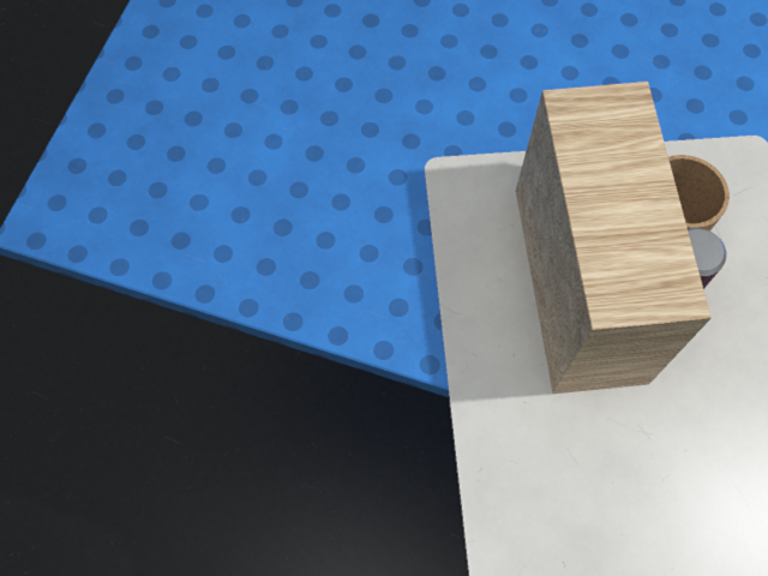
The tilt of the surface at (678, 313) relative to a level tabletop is 1°.
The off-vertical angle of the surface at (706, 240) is 90°.
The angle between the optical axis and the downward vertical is 23°.
